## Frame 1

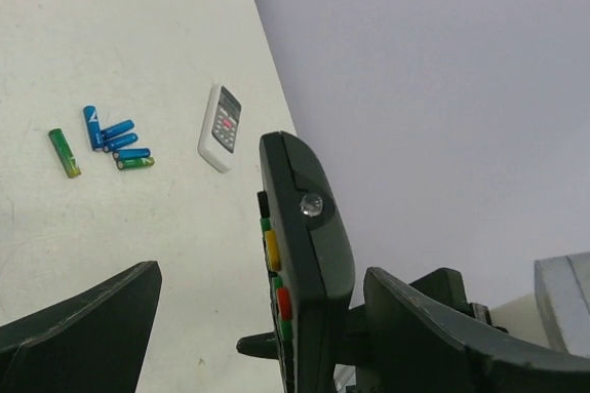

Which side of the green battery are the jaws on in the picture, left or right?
right

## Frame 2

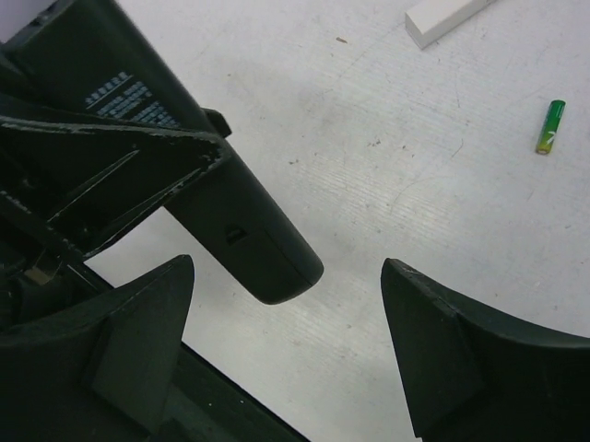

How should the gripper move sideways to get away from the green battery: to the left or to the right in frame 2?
left

